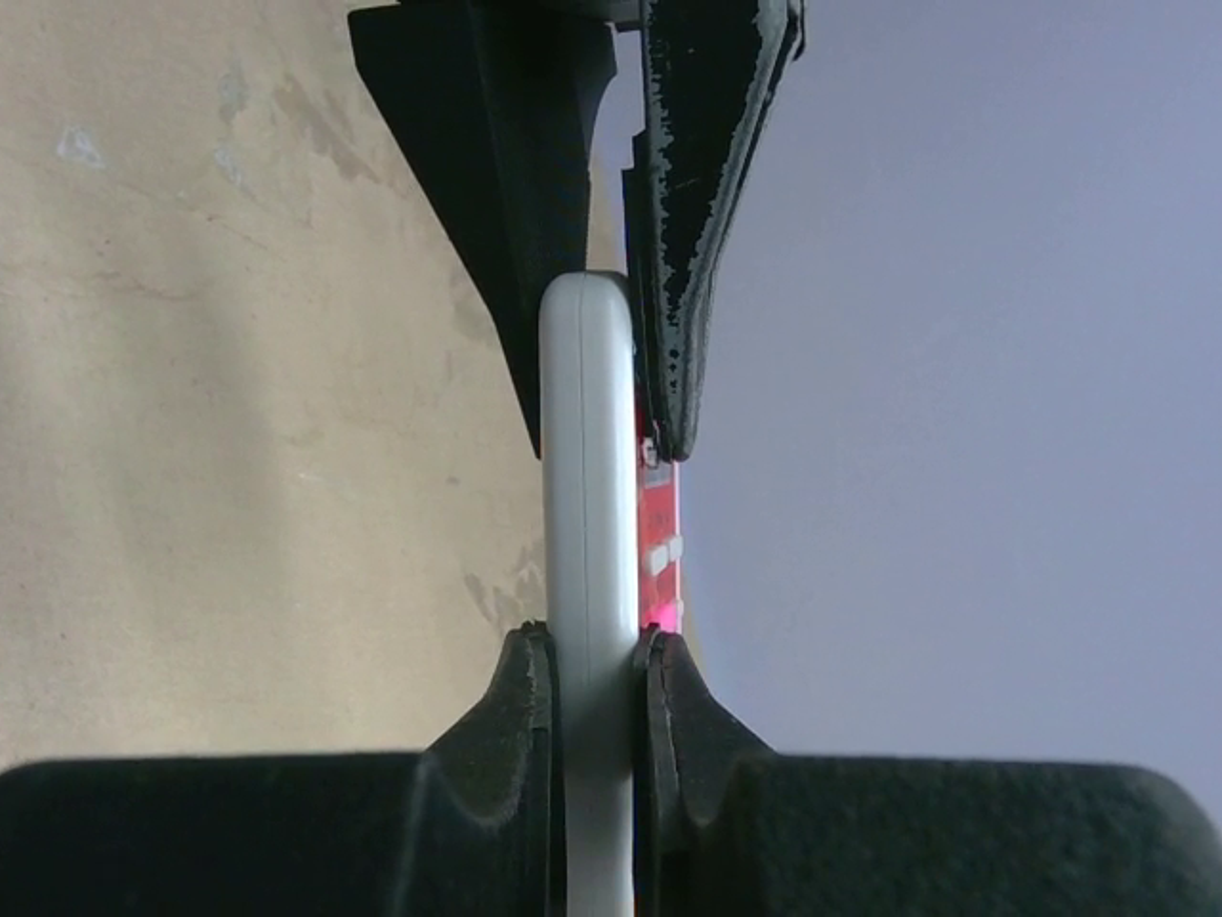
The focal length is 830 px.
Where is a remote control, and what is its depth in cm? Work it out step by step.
Location: (589, 480)
Endpoints: (547, 595), (636, 593)
Span in the image = √((636 − 547)² + (595 − 593)²) = 89 px
Real span ≈ 1.5 cm
Distance = focal length × real span ÷ span in the image = 830 × 1.5 ÷ 89 = 14.0 cm
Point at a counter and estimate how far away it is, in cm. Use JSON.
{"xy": [79, 383], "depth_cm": 28.0}
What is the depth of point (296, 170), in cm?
39.9
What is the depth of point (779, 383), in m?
0.763
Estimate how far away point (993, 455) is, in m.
0.697
